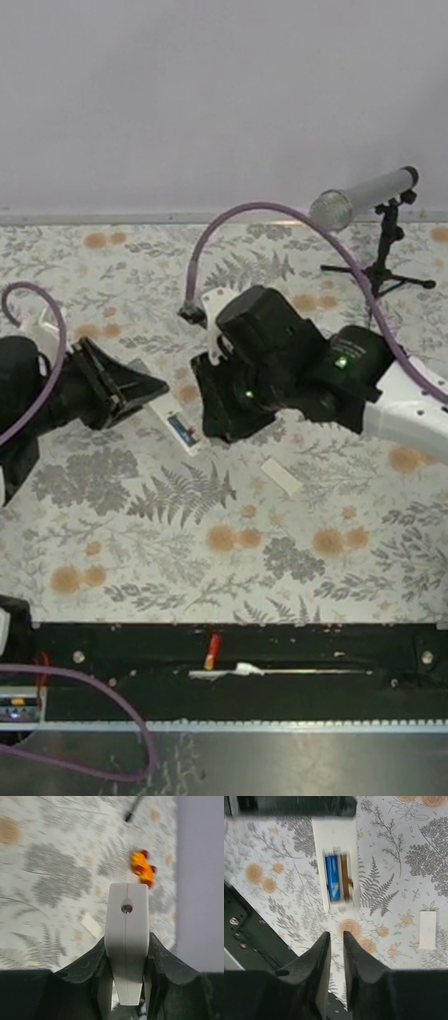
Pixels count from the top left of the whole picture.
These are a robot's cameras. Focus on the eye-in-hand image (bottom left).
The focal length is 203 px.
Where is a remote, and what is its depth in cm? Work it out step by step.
Pixel: (127, 932)
Edges: (104, 944), (149, 944)
Apparent size = 149 - 104 = 45 px
True size: about 2.0 cm
Distance = focal length * true size / apparent size = 203 * 2.0 / 45 = 9.0 cm
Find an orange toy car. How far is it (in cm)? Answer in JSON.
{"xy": [143, 868], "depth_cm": 48.0}
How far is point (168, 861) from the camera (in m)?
0.739
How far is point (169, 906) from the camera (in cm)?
78.0
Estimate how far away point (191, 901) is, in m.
0.850
